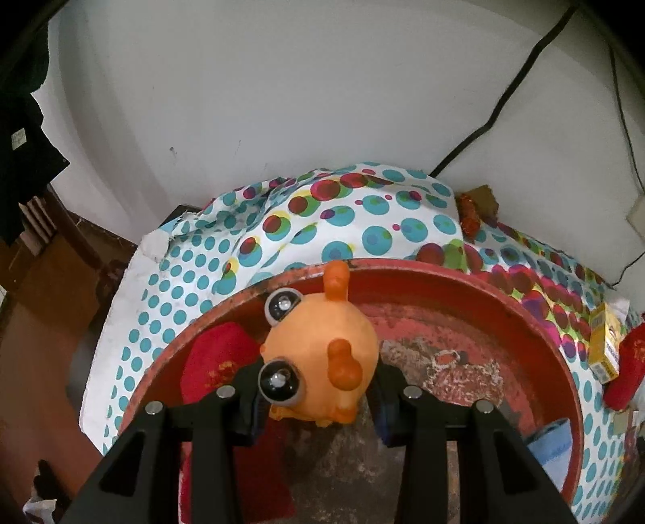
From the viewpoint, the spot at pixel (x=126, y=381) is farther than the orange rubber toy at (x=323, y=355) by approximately 19.3 cm.
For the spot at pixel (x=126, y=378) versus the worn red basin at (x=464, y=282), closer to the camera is the worn red basin at (x=464, y=282).
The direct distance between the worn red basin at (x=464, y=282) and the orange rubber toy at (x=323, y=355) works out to 12.2 cm.
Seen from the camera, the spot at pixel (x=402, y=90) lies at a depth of 18.6 cm.
